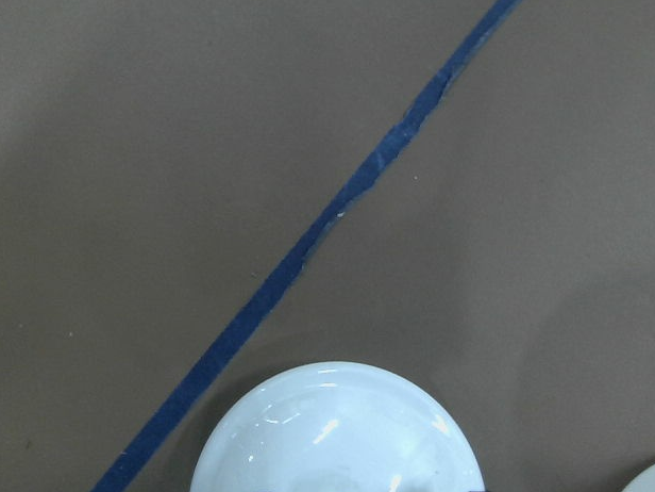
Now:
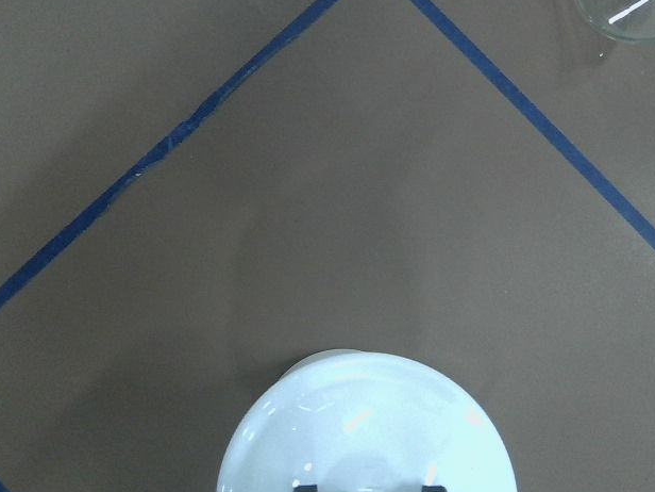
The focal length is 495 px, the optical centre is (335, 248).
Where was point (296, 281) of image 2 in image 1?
[604, 348]
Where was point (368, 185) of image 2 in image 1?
out of view
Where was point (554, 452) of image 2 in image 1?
out of view
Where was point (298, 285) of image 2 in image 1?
[608, 355]
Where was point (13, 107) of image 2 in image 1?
[140, 137]
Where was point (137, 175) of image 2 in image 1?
[339, 215]
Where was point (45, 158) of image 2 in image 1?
[198, 207]
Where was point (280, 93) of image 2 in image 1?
[532, 65]
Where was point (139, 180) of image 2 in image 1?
[343, 223]
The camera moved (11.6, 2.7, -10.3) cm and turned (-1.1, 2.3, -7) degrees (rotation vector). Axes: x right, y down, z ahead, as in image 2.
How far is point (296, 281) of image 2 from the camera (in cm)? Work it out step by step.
Same point in image 1: (604, 348)
Lens distortion: small
Corrected for the turn = (604, 348) rotated by (1.1, -2.3, 7) degrees = (565, 366)
Parallax in x = 565 - 296 = 269 px
Pixels from centre = 565 - 335 = 230 px
Depth = (focal length * move right - pixels from centre * move ahead) / parallax = (495 * 11.6 - 230 * (-10.3)) / 269 = (5742 - (-2369)) / 269 = 8111 / 269 = 30.2 cm
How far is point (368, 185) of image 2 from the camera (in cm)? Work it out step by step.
Same point in image 1: out of view, so can't triangulate
Depth by eye ≈ 30.7 cm
